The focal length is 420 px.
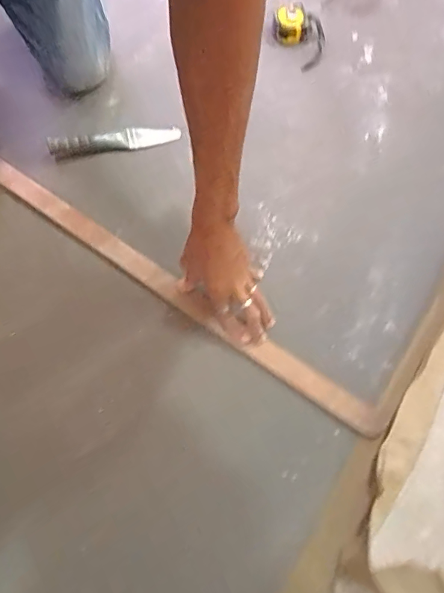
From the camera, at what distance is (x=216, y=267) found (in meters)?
0.494

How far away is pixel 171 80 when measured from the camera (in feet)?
2.653

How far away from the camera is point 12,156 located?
2.297 feet

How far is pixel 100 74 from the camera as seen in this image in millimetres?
665

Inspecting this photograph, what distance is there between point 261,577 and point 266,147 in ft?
1.925

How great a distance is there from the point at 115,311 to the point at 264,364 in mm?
211

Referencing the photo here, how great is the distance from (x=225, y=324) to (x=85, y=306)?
0.190m

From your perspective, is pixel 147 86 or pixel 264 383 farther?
pixel 147 86

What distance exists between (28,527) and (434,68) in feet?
3.162

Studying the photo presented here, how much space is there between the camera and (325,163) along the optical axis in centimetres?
68.1

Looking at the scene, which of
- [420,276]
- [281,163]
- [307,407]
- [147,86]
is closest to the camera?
[307,407]

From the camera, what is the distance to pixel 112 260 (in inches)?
22.77

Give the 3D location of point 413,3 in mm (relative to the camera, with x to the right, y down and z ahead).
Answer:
(379, -581, 840)

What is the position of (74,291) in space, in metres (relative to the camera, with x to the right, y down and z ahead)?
(-0.198, -0.006, 0.563)

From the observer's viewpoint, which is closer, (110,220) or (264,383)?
(264,383)

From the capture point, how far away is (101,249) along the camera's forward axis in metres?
0.582

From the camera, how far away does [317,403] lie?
1.694 ft

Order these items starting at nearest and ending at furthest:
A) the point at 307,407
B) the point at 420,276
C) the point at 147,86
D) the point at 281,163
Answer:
the point at 307,407, the point at 420,276, the point at 281,163, the point at 147,86

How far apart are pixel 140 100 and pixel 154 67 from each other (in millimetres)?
70

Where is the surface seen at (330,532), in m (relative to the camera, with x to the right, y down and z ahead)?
(0.118, 0.257, 0.459)

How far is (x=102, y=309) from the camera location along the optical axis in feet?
1.854

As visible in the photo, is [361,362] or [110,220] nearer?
[361,362]

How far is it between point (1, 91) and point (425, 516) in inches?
33.94
